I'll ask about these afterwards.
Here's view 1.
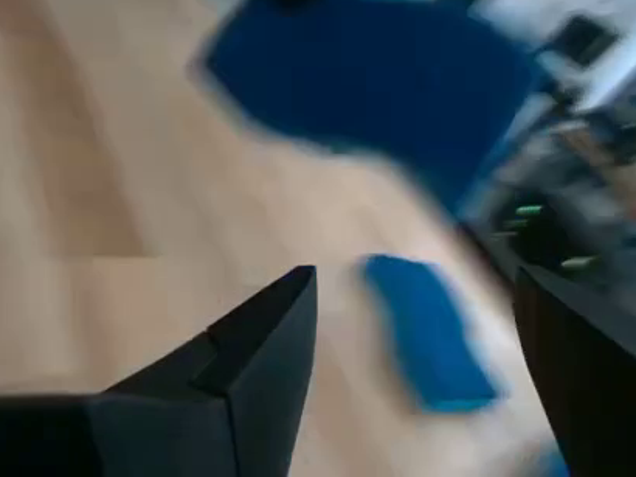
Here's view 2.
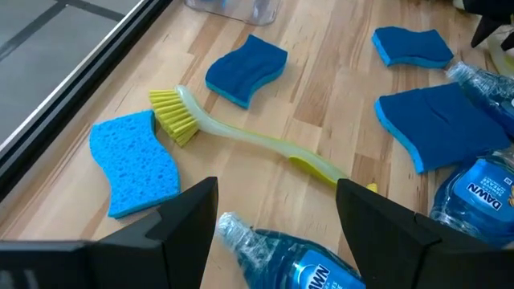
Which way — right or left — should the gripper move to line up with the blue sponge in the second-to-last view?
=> Right.
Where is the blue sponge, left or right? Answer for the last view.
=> Left.
